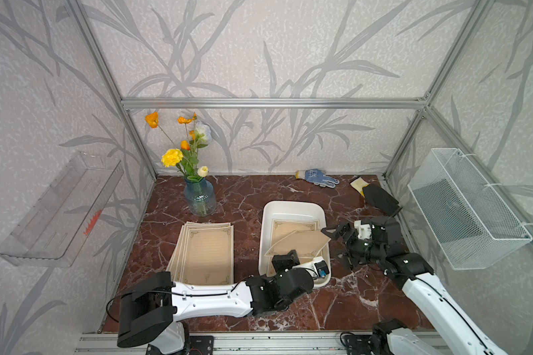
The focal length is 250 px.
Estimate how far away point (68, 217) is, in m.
0.73
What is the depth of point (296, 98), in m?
0.97
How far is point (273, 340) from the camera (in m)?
0.78
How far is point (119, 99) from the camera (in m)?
0.93
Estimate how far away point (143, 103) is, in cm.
95.0
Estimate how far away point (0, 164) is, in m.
0.54
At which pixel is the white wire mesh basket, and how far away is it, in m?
(486, 235), 0.598 m
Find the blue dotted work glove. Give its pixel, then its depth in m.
(313, 176), 1.203 m
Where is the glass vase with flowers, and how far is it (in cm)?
(201, 198), 99.7 cm
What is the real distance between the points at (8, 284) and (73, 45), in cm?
68.7
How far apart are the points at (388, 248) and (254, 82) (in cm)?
72.9
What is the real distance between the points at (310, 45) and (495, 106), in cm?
58.1
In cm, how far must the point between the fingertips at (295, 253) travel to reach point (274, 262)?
11.3
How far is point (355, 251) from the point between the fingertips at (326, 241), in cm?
11.6
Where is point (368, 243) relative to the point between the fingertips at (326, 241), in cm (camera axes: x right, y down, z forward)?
8.1, -1.6, -11.9
